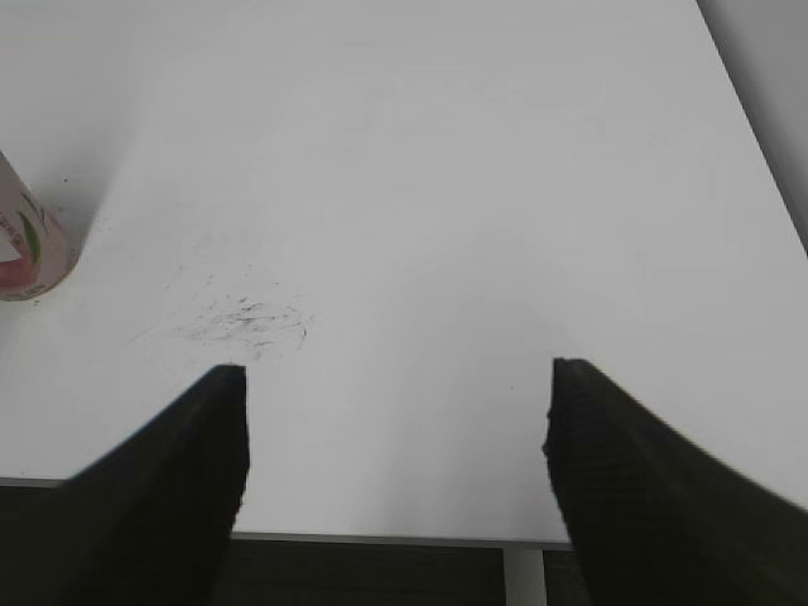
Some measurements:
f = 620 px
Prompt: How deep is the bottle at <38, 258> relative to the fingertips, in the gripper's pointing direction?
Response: Measured along the approach axis, the fingertips are short of the bottle at <38, 258> by 27.6 centimetres.

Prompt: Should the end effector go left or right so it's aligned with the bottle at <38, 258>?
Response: To grasp the bottle at <38, 258>, the jaws have to slide left.

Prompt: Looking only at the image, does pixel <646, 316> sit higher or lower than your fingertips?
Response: In the image, pixel <646, 316> appears higher than the fingertips.

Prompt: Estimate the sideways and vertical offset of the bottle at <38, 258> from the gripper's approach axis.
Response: In gripper coordinates, pointing the fingers straight at the bottle at <38, 258> calls for a shift of 22.7 centimetres to the left and 7.9 centimetres down.

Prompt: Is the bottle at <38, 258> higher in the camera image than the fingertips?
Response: Yes.

